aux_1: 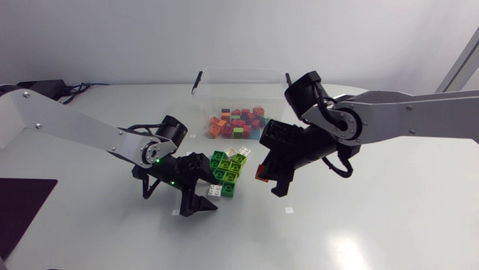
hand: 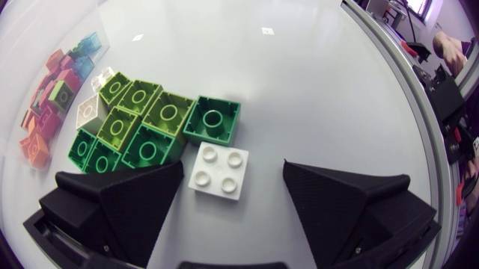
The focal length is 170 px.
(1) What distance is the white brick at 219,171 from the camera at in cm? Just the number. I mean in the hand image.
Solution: 9.8
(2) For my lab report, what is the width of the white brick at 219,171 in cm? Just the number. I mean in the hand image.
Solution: 3.1
